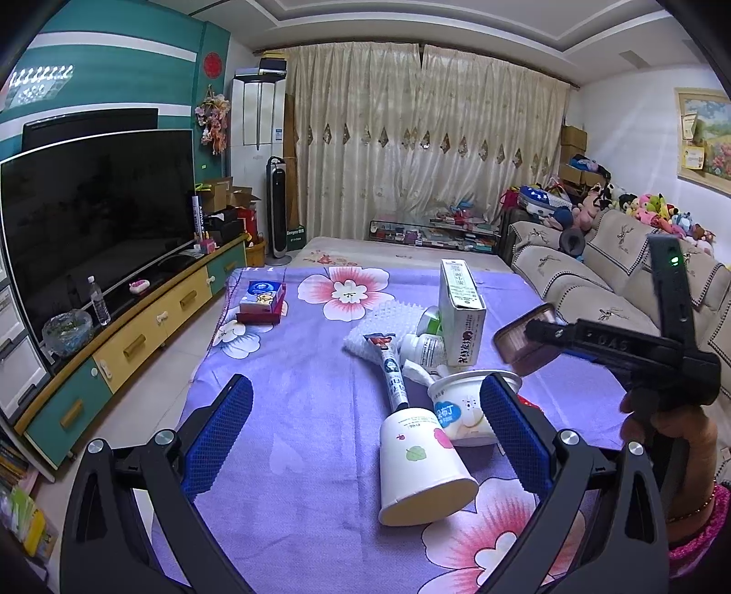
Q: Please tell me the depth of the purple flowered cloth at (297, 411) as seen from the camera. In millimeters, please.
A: In this image, the depth of the purple flowered cloth at (297, 411) is roughly 273 millimeters.
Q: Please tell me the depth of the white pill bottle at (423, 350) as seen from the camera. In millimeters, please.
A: In this image, the depth of the white pill bottle at (423, 350) is roughly 313 millimeters.
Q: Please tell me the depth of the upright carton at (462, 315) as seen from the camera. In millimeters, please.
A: In this image, the depth of the upright carton at (462, 315) is roughly 243 millimeters.
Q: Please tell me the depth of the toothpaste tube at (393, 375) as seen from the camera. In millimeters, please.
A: In this image, the depth of the toothpaste tube at (393, 375) is roughly 274 millimeters.
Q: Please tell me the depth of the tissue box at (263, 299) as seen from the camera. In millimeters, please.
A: In this image, the depth of the tissue box at (263, 299) is roughly 411 millimeters.
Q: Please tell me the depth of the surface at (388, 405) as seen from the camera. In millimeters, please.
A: In this image, the depth of the surface at (388, 405) is roughly 289 millimeters.
